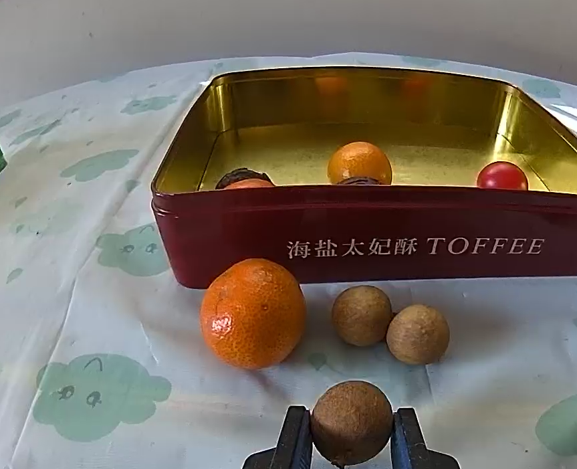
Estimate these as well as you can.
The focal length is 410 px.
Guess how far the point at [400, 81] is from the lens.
29.8cm
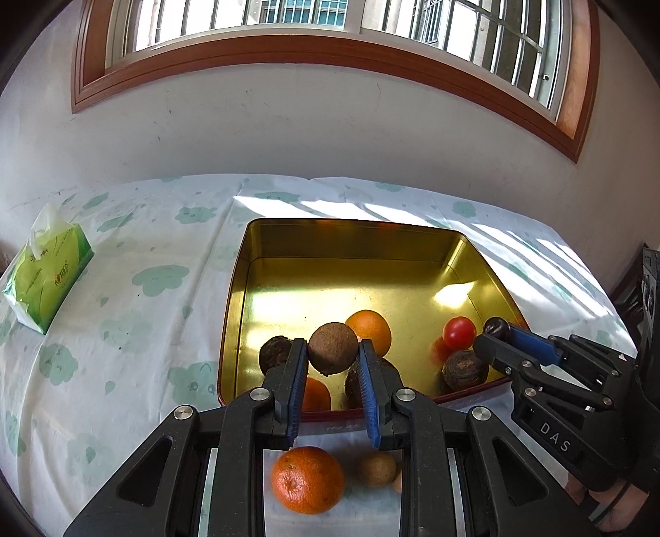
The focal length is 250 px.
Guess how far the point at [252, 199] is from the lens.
35.2cm
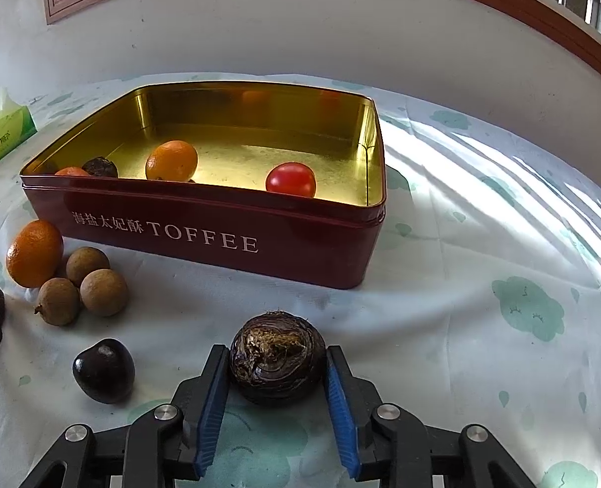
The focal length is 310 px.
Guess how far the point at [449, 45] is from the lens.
43.4cm
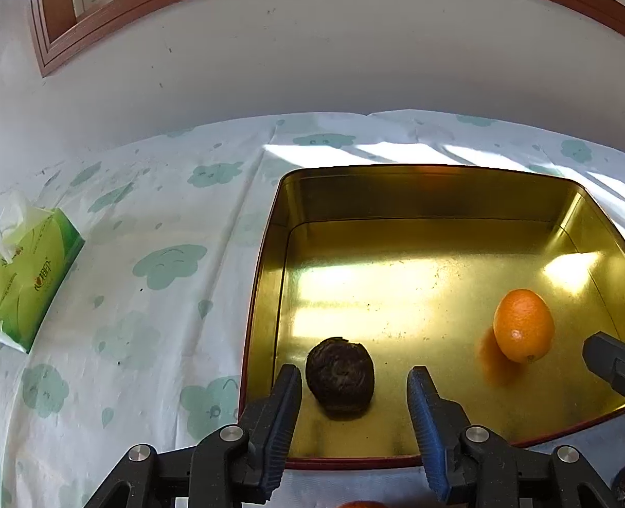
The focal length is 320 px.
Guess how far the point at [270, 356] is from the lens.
15.7cm
